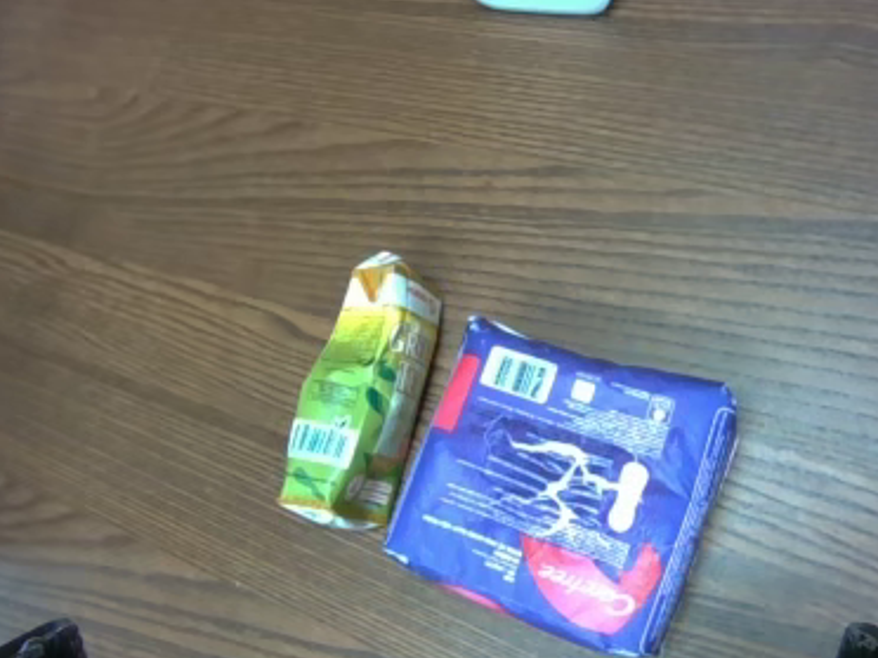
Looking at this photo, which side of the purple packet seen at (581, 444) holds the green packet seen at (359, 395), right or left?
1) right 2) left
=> 2
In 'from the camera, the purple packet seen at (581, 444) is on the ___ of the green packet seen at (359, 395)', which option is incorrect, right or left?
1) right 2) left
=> 2
